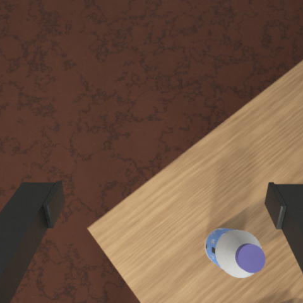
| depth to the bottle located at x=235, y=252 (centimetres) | 35 |
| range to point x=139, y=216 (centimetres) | 50 |
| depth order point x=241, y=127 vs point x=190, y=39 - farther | point x=190, y=39 |
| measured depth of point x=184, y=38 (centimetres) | 149 |
